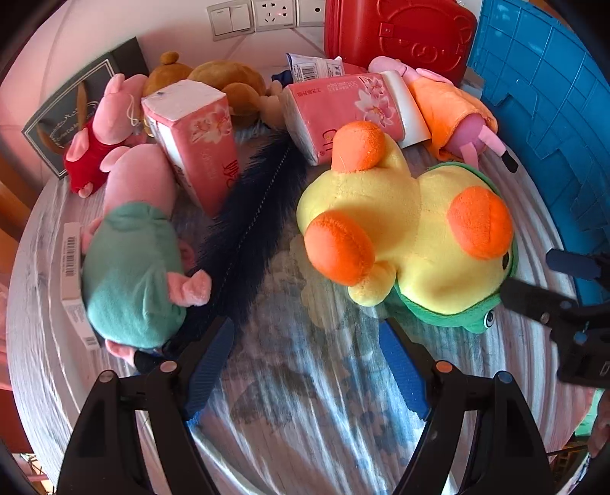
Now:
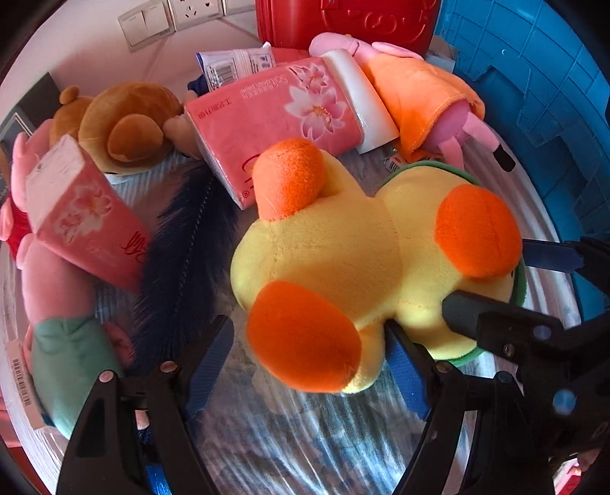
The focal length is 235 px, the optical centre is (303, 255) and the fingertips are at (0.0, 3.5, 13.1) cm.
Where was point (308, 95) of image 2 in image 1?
[370, 98]
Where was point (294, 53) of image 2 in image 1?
[355, 68]
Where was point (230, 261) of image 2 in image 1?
[298, 198]
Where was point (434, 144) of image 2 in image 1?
[456, 146]
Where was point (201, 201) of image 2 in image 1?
[281, 157]
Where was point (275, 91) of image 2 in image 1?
[349, 91]
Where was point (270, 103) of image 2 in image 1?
[345, 98]
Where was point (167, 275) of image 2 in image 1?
[246, 203]
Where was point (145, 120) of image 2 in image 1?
[251, 89]
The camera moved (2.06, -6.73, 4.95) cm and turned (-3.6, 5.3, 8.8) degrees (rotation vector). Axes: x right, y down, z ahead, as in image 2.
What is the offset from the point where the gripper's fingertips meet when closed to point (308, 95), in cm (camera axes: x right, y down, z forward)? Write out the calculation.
In image 1: (370, 98)
Lens distortion: too large to triangulate
Depth by eye ≈ 14.5 cm
Right of the camera ≈ 0.3 cm
Down from the camera ≈ -11.8 cm
Offset = (right, down, depth) - fingertips = (0.3, -11.8, 14.5) - (0.0, 3.5, 13.1) = (0.3, -15.3, 1.4) cm
Between the fingers? no
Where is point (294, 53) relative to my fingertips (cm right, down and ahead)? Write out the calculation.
In image 1: (355, 68)
Lens distortion: too large to triangulate
Depth by eye ≈ 17.6 cm
Right of the camera ≈ -1.0 cm
Down from the camera ≈ -20.9 cm
Offset = (right, down, depth) - fingertips = (-1.0, -20.9, 17.6) - (0.0, 3.5, 13.1) = (-1.0, -24.4, 4.5) cm
Between the fingers? no
